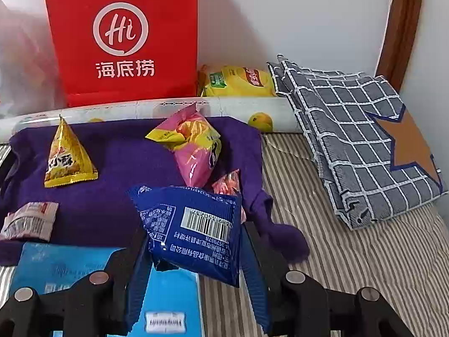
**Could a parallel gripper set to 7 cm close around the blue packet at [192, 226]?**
yes

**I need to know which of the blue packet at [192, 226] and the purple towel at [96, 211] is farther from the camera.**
purple towel

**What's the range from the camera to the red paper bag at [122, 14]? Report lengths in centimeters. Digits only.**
31.0

